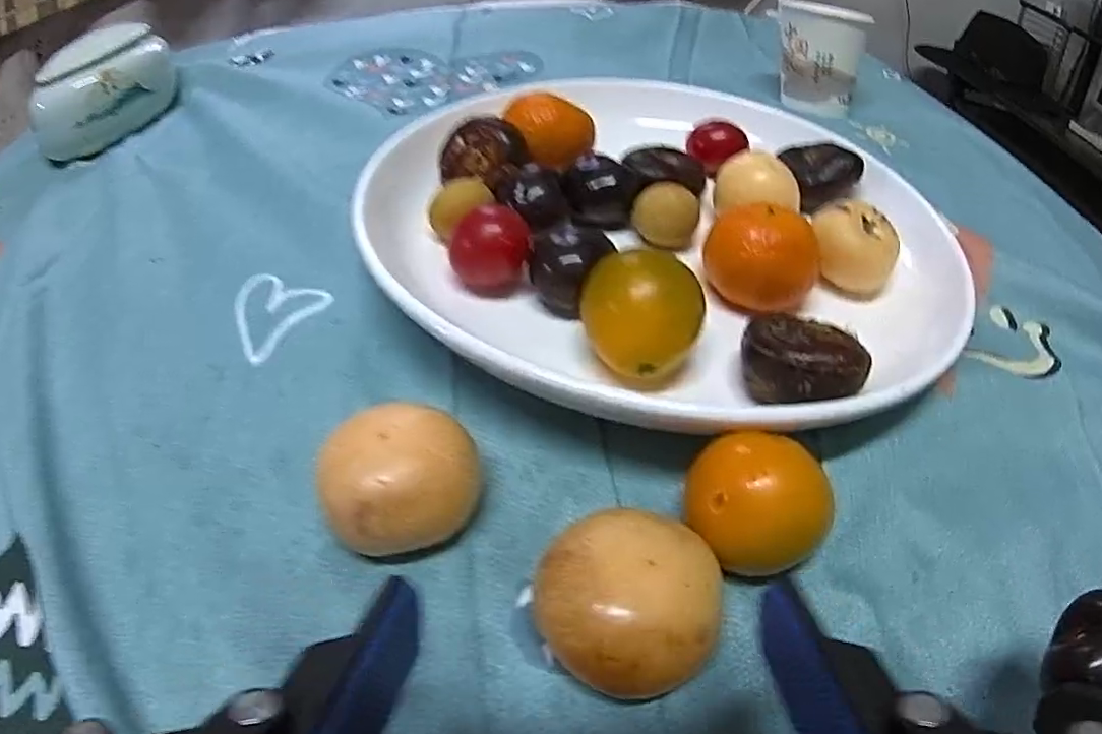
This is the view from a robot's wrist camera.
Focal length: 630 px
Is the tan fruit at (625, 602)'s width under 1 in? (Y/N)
N.

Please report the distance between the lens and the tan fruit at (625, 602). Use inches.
5.0

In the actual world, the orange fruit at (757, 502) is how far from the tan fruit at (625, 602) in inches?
1.7

